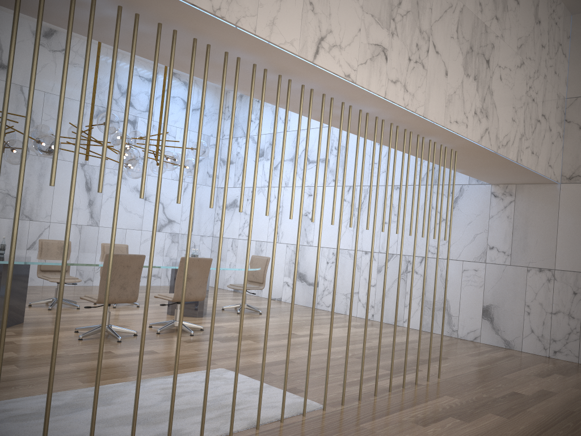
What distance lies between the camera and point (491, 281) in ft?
25.7

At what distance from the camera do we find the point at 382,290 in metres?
9.18

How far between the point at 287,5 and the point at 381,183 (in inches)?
257

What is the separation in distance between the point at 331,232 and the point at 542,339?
4.27 m

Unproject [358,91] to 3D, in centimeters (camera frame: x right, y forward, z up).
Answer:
(53, 387, 97)

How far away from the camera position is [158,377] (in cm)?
441

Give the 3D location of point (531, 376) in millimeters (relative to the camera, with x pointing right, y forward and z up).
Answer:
(2798, 5846, -1842)

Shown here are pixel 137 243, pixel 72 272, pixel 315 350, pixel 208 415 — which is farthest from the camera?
pixel 137 243

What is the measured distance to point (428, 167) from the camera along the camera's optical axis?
5.04 m

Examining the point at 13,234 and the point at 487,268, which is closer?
the point at 13,234

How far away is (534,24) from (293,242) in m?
6.17

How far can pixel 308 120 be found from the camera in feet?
12.2

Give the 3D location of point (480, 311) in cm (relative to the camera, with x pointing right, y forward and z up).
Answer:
(298, 791, -148)

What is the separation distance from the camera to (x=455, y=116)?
4.85 metres

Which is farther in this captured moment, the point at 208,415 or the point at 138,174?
the point at 138,174

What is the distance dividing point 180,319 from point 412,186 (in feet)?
22.0

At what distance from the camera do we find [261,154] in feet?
38.7

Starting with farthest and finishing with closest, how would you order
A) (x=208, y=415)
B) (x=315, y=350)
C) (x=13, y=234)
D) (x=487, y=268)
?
(x=487, y=268)
(x=315, y=350)
(x=208, y=415)
(x=13, y=234)

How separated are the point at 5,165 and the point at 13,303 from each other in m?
4.32

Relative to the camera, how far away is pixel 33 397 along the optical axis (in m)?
3.63

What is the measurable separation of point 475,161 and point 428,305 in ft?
10.4

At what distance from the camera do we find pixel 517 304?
24.7 feet

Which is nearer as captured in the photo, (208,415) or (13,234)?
(13,234)
